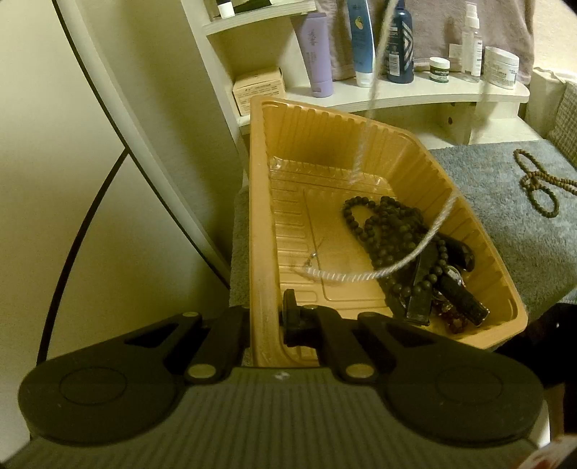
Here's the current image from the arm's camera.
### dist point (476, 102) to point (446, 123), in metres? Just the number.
0.083

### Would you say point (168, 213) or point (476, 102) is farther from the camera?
point (168, 213)

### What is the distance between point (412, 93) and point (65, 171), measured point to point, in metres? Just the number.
0.409

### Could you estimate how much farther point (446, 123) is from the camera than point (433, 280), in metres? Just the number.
0.171

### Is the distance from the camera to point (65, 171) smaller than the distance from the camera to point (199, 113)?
yep

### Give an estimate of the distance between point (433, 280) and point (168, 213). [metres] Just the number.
0.397

